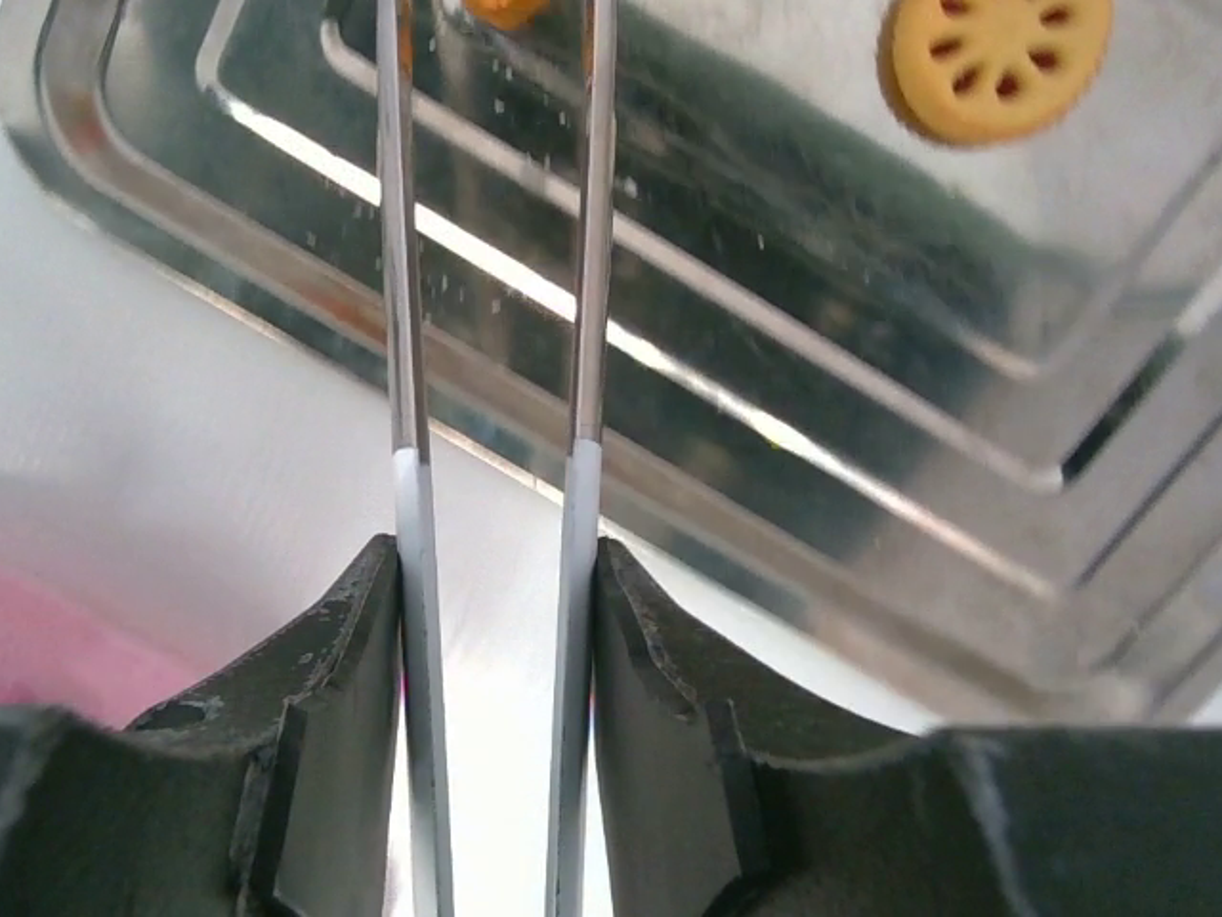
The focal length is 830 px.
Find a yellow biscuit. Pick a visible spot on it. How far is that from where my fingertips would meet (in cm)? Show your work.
Where the fingertips would meet: pixel (502, 552), depth: about 14.9 cm
Yellow biscuit: pixel (990, 62), depth: about 18.0 cm
Forward = object depth - fingertip depth = 18.0 - 14.9 = 3.1 cm
Right of the fingertips: about 10.7 cm
Down from the fingertips: about -10.5 cm
Total distance = sqrt(forward^2 + right^2 + down^2) = sqrt(3.1^2 + 10.7^2 + (-10.5)^2) = 15.3 cm
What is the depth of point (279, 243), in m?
0.209
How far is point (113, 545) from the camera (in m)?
0.236
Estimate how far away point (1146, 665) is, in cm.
22.3
